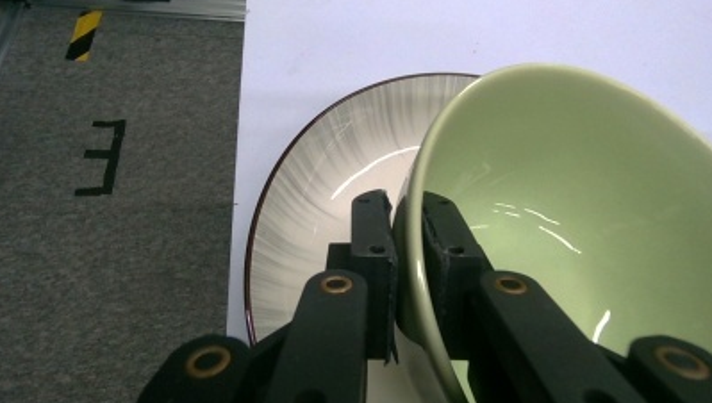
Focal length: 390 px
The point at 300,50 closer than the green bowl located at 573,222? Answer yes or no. No.
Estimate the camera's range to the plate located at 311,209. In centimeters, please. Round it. Around 15 centimeters.
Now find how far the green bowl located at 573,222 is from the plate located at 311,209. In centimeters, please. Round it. Around 11 centimeters.
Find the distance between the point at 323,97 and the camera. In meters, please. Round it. Around 0.20 meters.
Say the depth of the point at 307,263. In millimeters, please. Around 147 millimeters.
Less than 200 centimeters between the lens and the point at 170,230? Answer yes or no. Yes.
